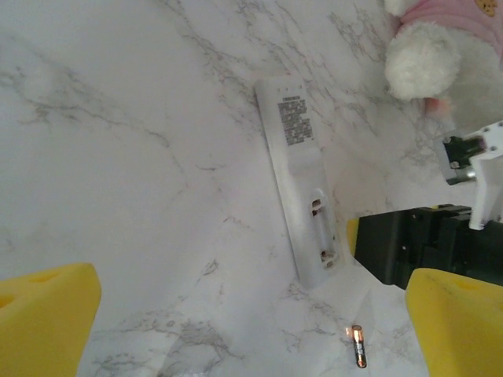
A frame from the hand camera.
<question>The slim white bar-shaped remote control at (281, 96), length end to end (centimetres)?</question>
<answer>17.2 cm</answer>
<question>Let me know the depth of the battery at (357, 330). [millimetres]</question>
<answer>316 mm</answer>
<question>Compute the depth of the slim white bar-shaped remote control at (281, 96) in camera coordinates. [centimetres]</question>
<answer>24.3 cm</answer>
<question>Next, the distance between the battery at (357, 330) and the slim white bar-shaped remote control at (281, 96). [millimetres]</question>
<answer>247 mm</answer>
